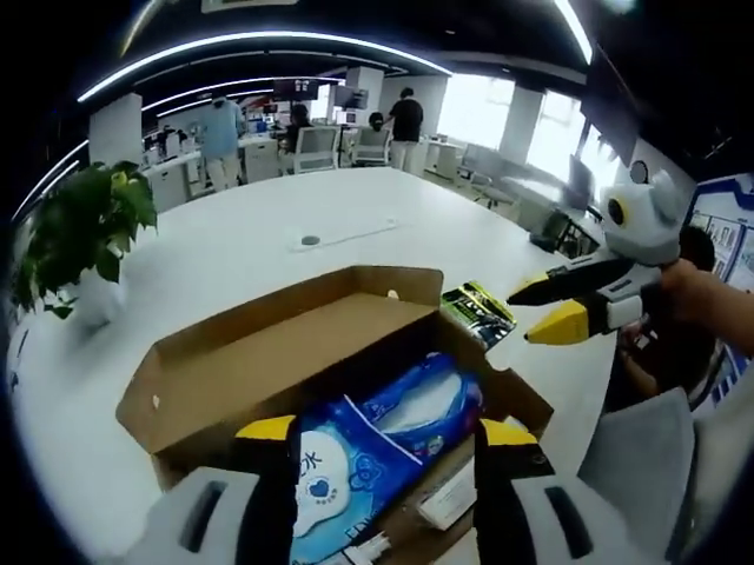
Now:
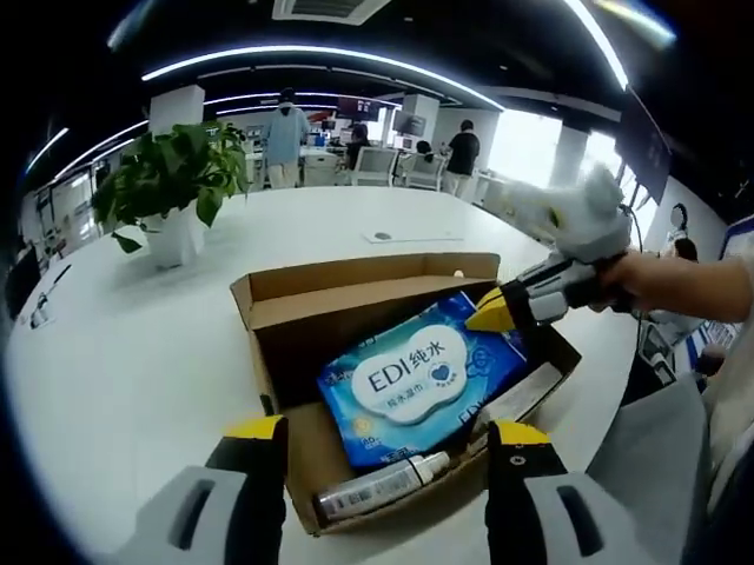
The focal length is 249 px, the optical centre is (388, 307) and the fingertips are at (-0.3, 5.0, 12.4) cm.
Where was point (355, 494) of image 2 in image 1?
out of view
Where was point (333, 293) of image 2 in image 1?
[248, 346]
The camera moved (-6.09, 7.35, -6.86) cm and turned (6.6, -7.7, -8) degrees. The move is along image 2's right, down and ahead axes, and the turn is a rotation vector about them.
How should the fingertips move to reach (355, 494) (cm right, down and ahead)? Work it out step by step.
In image 1: out of view, so can't triangulate
Estimated depth: about 14.0 cm
Right of the camera: about -2.4 cm
Down from the camera: about 13.5 cm
Offset = (right, down, depth) - fingertips = (-2.4, 13.5, 14.0) - (-0.3, 5.0, 12.4) = (-2.1, 8.5, 1.6) cm
Between the fingers? no
